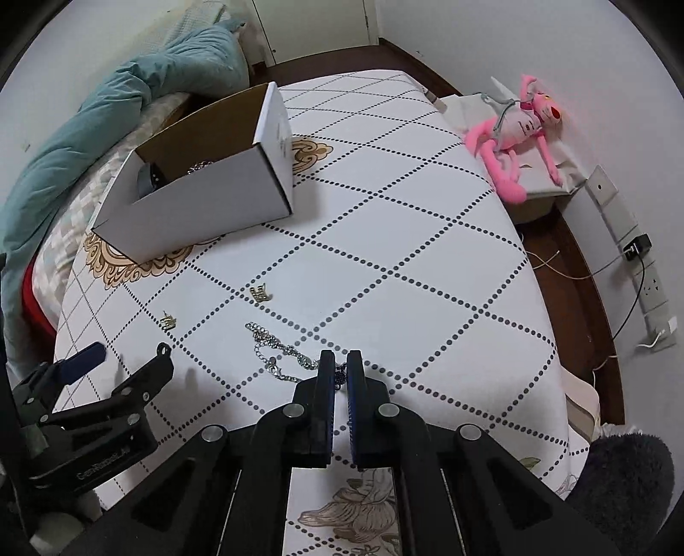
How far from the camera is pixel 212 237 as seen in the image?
8.05 inches

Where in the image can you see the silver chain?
(286, 349)

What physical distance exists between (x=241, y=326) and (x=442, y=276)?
137mm

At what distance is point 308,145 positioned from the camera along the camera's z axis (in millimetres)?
235

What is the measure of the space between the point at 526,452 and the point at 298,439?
0.466ft

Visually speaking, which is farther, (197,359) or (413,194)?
(413,194)

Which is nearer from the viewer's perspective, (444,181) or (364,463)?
(364,463)

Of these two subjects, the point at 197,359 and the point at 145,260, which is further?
the point at 145,260

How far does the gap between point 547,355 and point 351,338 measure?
0.422 ft

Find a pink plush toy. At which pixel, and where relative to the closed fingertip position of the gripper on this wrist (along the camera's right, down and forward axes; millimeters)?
(513, 133), offset (443, -440, 347)

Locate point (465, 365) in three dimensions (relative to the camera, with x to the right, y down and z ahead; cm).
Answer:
(7.3, 4.4, 13.6)

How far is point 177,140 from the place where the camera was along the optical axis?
0.690 ft

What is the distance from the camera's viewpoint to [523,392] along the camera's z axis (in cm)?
12.1

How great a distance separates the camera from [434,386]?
0.136 metres

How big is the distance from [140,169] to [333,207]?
0.695ft

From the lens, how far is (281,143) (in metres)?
0.187

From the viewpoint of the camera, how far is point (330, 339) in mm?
157

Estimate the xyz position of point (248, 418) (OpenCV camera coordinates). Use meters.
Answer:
(-0.057, 0.079, 0.144)

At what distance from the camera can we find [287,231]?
19.4 centimetres
